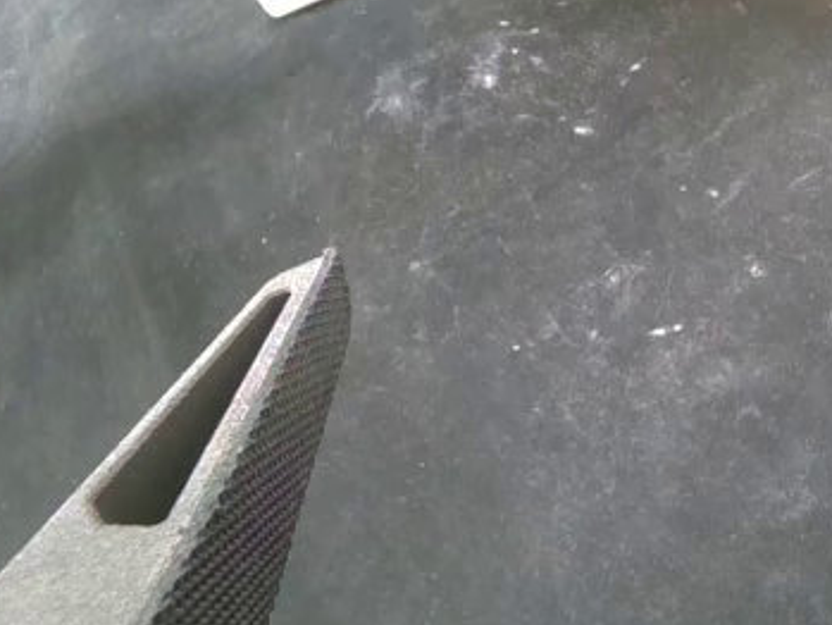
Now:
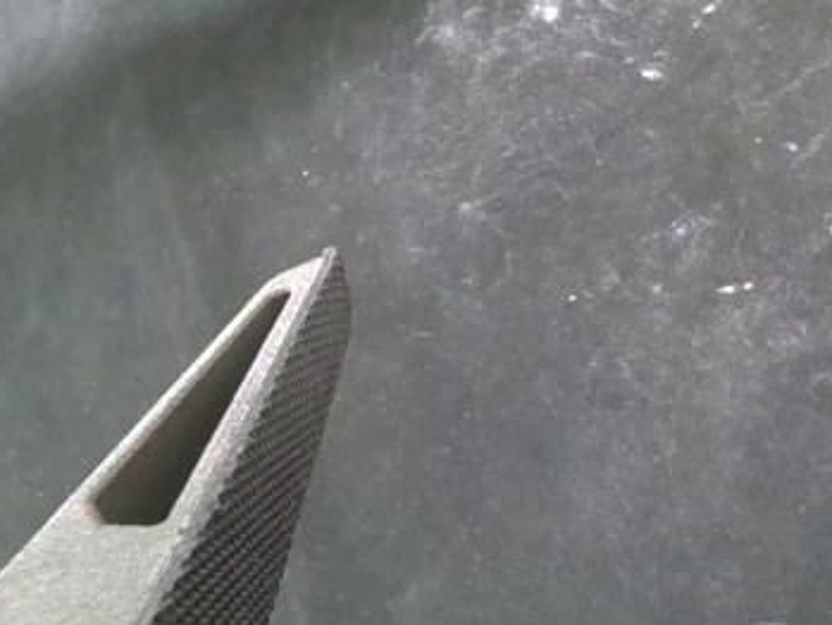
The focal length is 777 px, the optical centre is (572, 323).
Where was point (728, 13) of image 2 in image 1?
[652, 70]
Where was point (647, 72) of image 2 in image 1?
[579, 129]
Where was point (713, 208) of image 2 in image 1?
[644, 255]
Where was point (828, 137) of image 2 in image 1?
[746, 182]
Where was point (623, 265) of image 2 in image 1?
[562, 314]
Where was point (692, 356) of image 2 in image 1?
[628, 397]
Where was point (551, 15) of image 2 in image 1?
[491, 82]
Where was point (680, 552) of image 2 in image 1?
[623, 584]
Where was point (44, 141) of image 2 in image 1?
[13, 221]
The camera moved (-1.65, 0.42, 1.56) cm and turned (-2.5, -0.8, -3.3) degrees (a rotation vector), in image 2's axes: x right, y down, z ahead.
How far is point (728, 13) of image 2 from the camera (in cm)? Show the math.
Same point in image 1: (652, 70)
Lens distortion: small
Without the rotation = (652, 70) rotated by (2.5, 0.8, 3.3) degrees = (680, 37)
Disparity in x = 680 − 728 = -48 px
Pixels from centre = 680 − 572 = 108 px
Depth = (focal length × move right − pixels from centre × move ahead) ÷ disparity = (777 × (-1.65) − 108 × 1.56) ÷ (-48) = (-1282.05 − 168.48) ÷ (-48) = -1450.53 ÷ (-48) = 30.2 cm
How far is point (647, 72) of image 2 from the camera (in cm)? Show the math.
Same point in image 1: (579, 129)
Lens distortion: small
Without the rotation = (579, 129) rotated by (2.5, 0.8, 3.3) degrees = (602, 94)
Disparity in x = 602 − 647 = -45 px
Pixels from centre = 602 − 572 = 30 px
Depth = (focal length × move right − pixels from centre × move ahead) ÷ disparity = (777 × (-1.65) − 30 × 1.56) ÷ (-45) = (-1282.05 − 46.8) ÷ (-45) = -1328.85 ÷ (-45) = 29.5 cm
